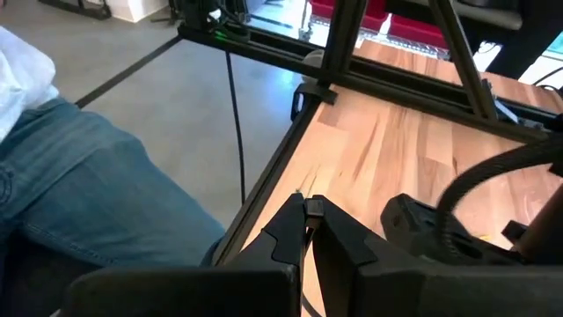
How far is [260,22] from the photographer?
7.973ft

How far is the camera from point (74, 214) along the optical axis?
44.0 centimetres

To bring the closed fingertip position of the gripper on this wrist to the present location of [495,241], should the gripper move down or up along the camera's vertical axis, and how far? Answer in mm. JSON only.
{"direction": "down", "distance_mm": 66}

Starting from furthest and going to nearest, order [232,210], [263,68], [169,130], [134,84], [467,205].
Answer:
[263,68]
[134,84]
[169,130]
[232,210]
[467,205]

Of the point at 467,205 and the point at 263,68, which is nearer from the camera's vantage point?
the point at 467,205

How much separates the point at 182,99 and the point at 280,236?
5.652 ft

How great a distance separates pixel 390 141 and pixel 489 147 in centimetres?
14.0

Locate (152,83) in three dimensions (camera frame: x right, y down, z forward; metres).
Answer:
(-0.793, -0.458, 1.738)

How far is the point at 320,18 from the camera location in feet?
6.94

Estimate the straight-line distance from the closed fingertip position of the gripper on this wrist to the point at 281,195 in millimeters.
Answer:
191

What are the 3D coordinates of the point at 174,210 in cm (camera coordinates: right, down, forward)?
(-18.7, 9.2, 49.4)

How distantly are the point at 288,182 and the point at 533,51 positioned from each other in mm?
709

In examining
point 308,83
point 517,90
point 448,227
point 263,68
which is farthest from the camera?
point 263,68

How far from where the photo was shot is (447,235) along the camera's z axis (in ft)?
0.39

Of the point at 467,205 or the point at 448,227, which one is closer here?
the point at 448,227

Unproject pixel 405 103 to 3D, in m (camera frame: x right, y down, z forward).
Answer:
(0.184, -0.081, 0.421)

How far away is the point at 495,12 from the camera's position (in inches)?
24.71

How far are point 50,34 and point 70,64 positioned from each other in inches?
18.09

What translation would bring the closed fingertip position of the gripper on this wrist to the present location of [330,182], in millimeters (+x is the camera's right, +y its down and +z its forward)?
(43, 9, 207)

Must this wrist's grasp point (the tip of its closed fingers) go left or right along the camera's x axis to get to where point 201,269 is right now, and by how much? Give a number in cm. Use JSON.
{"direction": "left", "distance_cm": 2.0}

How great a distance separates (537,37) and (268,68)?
1533 mm

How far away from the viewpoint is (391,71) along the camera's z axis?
45.2cm

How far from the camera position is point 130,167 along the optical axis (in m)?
0.49

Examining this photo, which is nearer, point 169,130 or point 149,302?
point 149,302

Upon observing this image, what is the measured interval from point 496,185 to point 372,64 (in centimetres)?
24.7

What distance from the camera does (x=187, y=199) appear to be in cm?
53.5

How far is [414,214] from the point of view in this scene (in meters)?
0.13
